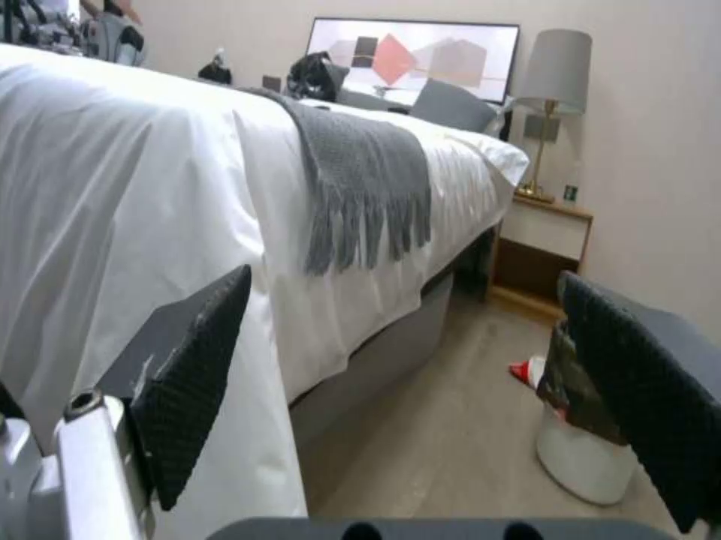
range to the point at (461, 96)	182.0 centimetres.
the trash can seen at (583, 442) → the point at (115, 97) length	97.1 centimetres.
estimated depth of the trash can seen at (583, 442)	82.1 centimetres.
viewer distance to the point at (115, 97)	38.8 centimetres.
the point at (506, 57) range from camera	191.3 centimetres.
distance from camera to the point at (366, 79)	225.3 centimetres.
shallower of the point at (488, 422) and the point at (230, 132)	The point at (230, 132).
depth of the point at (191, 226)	33.7 centimetres.
